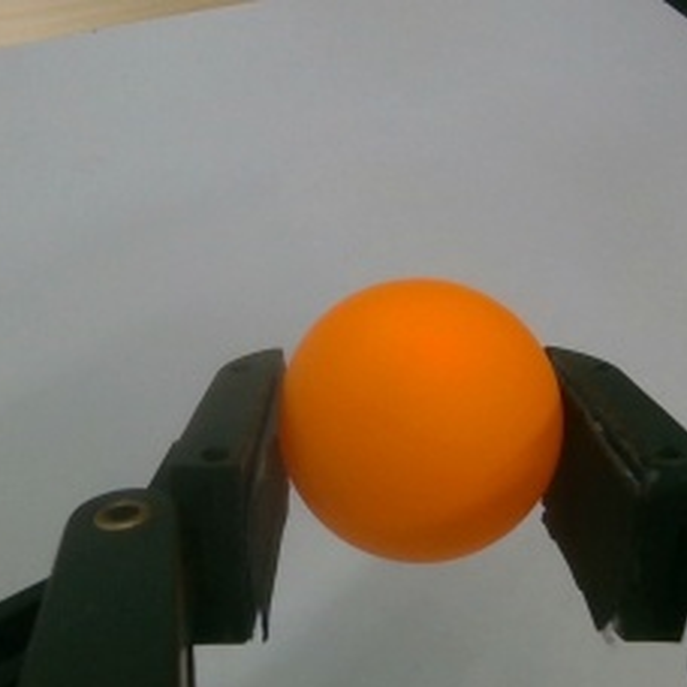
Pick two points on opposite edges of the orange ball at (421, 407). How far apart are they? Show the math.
True span ≈ 3.4 cm
Endpoints: (421, 281), (421, 558)
Apparent span = 558 − 281 = 277 px
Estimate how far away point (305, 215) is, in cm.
27.5
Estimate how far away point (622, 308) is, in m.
0.289
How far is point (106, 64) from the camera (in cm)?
29.8
